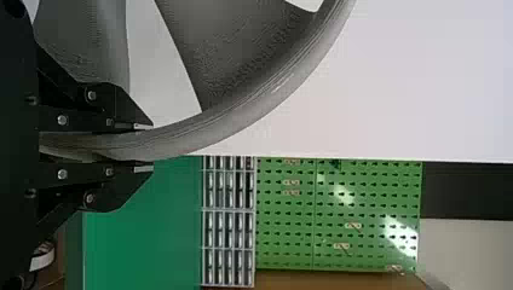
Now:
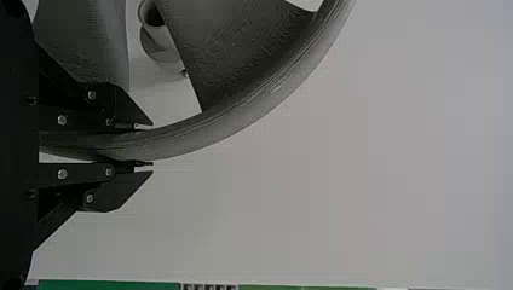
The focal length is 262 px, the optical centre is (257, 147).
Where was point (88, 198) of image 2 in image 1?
on the gripper
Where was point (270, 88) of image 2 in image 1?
moved
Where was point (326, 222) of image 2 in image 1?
[345, 98]
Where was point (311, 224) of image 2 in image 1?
[330, 99]
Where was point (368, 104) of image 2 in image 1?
out of view
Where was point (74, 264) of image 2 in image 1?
hidden
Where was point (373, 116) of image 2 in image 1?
out of view
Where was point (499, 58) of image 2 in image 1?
out of view
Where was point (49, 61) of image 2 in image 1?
on the gripper
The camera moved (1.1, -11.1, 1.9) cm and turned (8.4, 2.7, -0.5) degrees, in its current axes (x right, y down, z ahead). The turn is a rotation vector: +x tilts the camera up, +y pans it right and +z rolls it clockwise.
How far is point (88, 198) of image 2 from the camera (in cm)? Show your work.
Match in image 1: it moves with the camera, so can't triangulate
Depth by eye ≈ 11.2 cm
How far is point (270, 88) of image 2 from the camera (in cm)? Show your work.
Match in image 1: it moved, so can't triangulate
Depth by eye ≈ 11.7 cm
